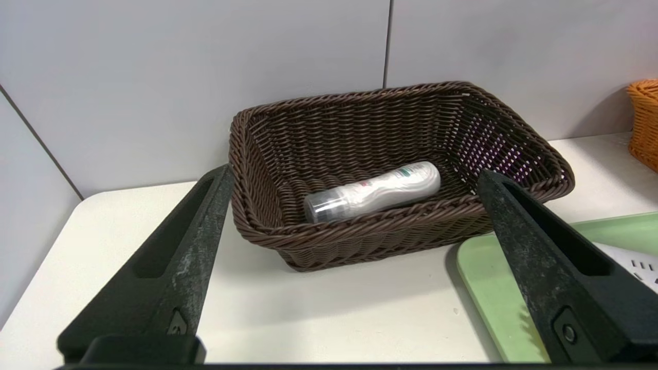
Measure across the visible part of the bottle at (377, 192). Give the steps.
Physical size: about 15.1 cm
Opposite edges: (305, 214), (439, 174)
Size in the image = sqrt((439 - 305)^2 + (214 - 174)^2) = 140 px
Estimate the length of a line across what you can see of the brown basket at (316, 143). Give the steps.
Physical size: about 18.8 cm
Opposite edges: (386, 89), (412, 251)
Size in the image = sqrt((412 - 386)^2 + (251 - 89)^2) = 164 px
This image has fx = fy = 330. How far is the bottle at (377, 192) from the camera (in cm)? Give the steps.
Depth = focal length * physical size / size in the image = 330 * 15.1 / 140 = 35.6 cm
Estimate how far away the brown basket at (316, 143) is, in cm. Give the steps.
Depth = focal length * physical size / size in the image = 330 * 18.8 / 164 = 37.8 cm
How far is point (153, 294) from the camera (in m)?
0.066
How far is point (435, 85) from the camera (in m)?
0.399
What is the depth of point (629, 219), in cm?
35.8
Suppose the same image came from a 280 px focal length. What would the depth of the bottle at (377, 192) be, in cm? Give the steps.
Depth = focal length * physical size / size in the image = 280 * 15.1 / 140 = 30.2 cm
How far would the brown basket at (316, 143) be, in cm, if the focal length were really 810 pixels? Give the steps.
Depth = focal length * physical size / size in the image = 810 * 18.8 / 164 = 92.9 cm
